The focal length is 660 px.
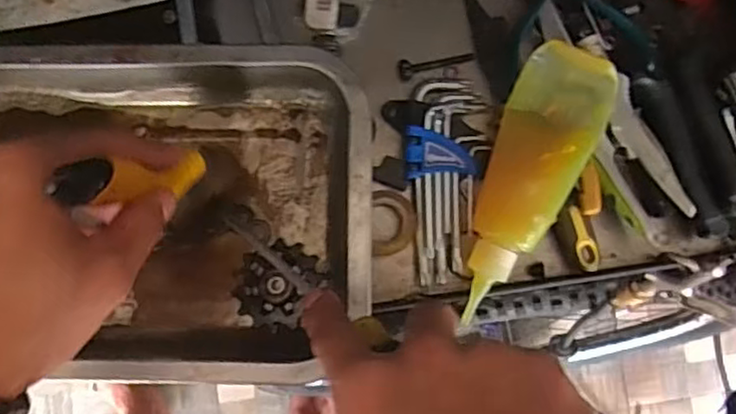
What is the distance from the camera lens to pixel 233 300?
405mm

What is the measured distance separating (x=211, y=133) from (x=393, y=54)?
0.13 meters

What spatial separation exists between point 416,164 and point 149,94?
0.17m

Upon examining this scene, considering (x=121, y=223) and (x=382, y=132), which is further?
(x=382, y=132)

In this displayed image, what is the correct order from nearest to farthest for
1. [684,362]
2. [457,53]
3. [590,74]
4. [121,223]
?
[121,223]
[590,74]
[457,53]
[684,362]

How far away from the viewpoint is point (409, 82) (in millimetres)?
438

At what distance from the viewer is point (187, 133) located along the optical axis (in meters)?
0.42

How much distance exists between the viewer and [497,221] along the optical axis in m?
0.41

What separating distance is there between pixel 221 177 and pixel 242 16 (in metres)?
0.11

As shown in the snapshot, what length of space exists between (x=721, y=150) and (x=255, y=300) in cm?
32.0

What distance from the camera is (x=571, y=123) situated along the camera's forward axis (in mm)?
410

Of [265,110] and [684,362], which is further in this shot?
[684,362]

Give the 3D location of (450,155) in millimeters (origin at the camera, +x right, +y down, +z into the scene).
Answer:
(52, -32, 417)

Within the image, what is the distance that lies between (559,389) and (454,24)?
289mm

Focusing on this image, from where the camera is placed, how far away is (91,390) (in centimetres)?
125.9

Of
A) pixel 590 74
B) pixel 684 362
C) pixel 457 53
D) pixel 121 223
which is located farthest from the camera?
pixel 684 362

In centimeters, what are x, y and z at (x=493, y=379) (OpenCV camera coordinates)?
(4.1, 5.7, 21.9)

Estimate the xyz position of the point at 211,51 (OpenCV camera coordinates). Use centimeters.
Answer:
(-8.9, -8.8, 37.5)

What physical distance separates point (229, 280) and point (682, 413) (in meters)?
1.25

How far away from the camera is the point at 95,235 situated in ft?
0.91

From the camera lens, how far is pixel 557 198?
1.322 ft

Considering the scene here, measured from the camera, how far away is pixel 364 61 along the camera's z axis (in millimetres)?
432

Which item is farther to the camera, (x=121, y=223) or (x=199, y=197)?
(x=199, y=197)
